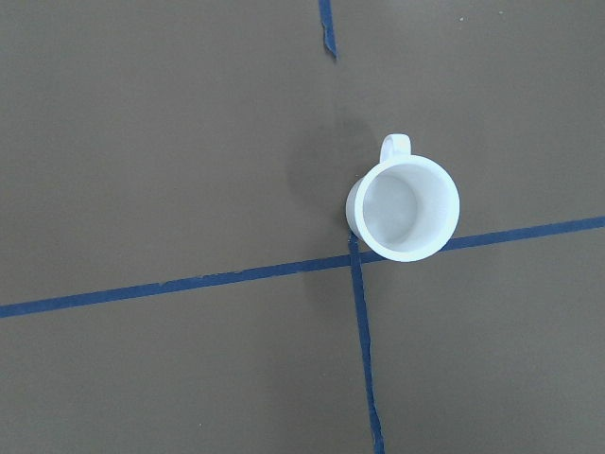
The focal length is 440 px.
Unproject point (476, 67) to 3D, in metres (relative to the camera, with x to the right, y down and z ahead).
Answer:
(0.154, -0.142, 0.387)

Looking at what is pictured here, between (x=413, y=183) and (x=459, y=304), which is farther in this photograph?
(x=459, y=304)

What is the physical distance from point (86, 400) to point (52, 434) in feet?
0.138

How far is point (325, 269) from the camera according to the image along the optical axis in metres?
0.386

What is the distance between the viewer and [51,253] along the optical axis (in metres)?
0.370

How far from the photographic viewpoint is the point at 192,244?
0.377 m

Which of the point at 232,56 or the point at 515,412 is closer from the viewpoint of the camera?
the point at 232,56

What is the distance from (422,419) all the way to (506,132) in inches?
10.60

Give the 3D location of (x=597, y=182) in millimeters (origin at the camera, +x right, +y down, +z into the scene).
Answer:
(271, -43, 401)

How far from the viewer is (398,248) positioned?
0.360m

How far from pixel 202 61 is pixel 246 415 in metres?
0.308

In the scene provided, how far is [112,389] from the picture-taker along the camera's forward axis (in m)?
0.379

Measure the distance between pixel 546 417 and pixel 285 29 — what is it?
0.424 meters

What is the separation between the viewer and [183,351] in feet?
1.250

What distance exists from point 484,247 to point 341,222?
0.433 feet

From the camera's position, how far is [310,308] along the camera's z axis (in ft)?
1.268

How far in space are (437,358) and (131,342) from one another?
27.0cm

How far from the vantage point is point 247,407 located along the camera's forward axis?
1.270 feet

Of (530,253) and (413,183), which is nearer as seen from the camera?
(413,183)

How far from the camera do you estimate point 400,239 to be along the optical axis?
1.232 feet

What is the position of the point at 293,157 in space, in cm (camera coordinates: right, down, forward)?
(-0.8, -6.2, 37.8)
